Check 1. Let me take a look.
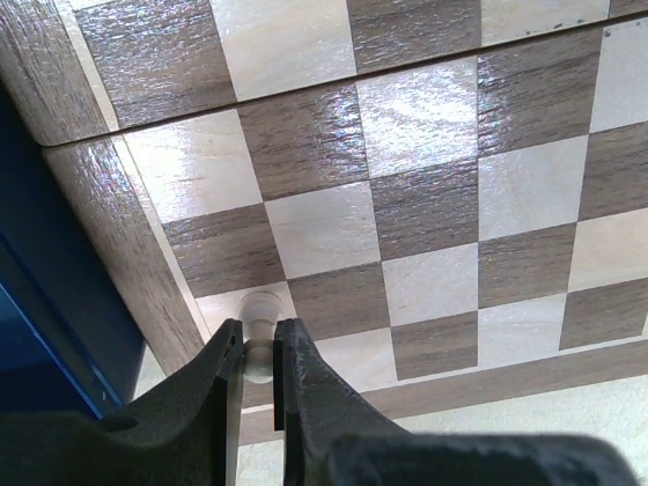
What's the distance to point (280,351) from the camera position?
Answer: 12.6 cm.
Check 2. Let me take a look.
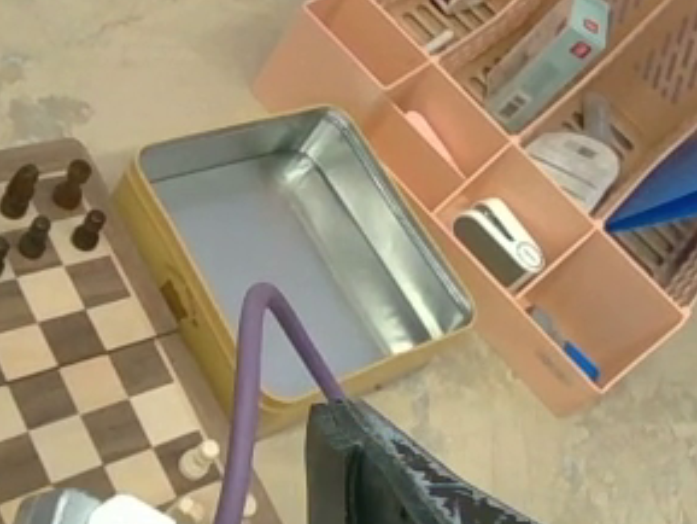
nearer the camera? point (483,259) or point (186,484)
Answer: Point (186,484).
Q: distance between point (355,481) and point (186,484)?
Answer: 43.9 cm.
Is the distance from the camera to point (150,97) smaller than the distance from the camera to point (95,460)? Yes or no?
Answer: No.
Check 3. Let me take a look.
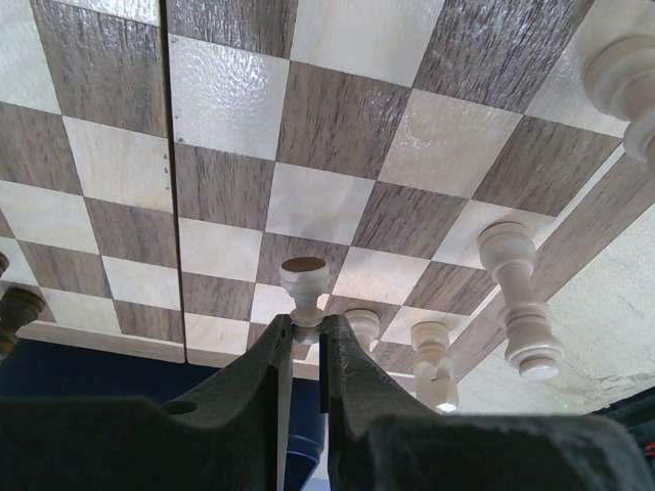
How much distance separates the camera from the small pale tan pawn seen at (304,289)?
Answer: 13.8 cm.
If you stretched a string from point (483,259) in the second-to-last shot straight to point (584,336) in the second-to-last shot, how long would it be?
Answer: 9.0 cm.
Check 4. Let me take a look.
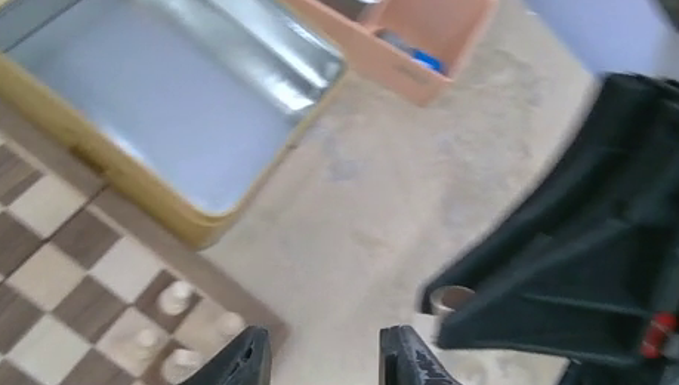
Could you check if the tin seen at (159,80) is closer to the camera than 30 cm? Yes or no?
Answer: No.
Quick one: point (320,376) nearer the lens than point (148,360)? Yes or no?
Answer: No.
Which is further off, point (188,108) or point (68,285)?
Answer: Point (188,108).
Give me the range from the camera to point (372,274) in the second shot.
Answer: 72.7 cm.
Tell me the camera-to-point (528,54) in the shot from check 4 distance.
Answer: 68.6 cm.
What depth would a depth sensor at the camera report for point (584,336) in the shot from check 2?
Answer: 76.4 cm.
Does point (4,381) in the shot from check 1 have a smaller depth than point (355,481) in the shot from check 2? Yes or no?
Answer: No.
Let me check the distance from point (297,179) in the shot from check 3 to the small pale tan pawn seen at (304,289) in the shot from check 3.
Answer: 3.4 cm.
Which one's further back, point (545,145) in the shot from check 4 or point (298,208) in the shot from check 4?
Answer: Point (545,145) in the shot from check 4.
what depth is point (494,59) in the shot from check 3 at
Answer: 10.0 cm.
